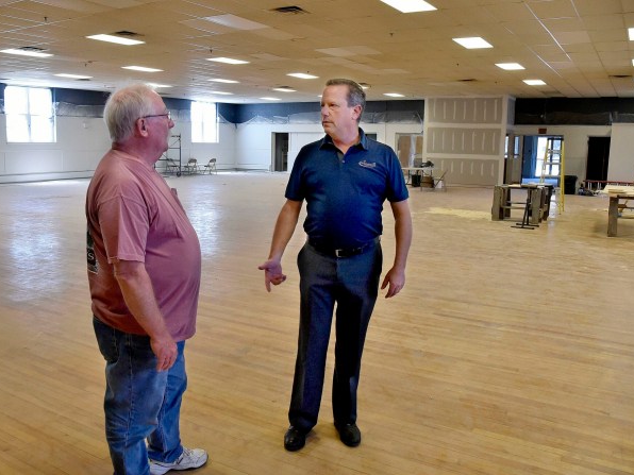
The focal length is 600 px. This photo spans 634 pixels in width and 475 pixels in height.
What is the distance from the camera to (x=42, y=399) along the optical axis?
3.07 meters

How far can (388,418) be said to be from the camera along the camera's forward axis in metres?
2.99

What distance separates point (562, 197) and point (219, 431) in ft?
39.9

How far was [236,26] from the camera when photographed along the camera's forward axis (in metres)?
8.81

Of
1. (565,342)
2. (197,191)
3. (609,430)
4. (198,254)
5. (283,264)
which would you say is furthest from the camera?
(197,191)

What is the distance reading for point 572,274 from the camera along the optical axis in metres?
6.59

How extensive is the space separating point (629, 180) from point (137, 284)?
20783mm

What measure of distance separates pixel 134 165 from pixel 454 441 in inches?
74.7

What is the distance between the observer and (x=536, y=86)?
1711 cm

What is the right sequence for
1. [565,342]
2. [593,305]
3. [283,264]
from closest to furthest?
[565,342] < [593,305] < [283,264]

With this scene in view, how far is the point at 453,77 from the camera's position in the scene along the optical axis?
49.2 ft

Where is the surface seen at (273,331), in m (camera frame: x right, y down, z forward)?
(-0.31, 0.67, 4.34)

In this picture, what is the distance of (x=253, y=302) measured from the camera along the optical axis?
5.15m

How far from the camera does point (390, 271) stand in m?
2.73

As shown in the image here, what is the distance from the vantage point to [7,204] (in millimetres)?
12295

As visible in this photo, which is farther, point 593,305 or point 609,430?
point 593,305

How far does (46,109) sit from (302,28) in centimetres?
1356

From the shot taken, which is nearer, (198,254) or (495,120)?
(198,254)

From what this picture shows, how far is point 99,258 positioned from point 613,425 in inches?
100.0

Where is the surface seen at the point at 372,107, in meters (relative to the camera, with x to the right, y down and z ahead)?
(2.20, -5.14, 24.06)

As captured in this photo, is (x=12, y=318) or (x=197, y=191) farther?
(x=197, y=191)

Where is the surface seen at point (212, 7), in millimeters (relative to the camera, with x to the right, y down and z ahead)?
(-1340, -2936, 7673)

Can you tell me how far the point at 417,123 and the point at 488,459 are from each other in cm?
2169
